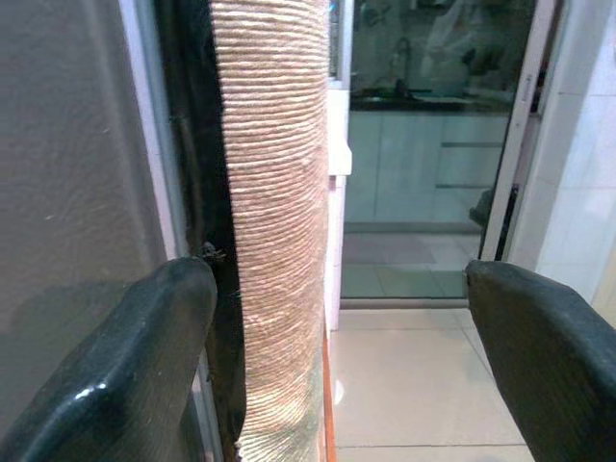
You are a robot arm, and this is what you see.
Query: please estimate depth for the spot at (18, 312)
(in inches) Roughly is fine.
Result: 4 in
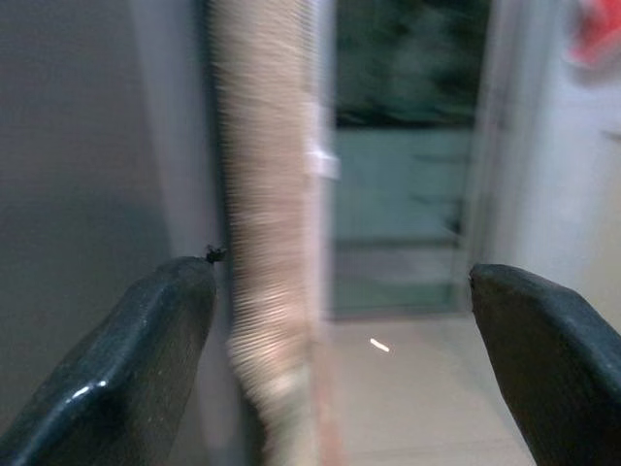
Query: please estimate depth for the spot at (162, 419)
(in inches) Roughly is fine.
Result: 3 in
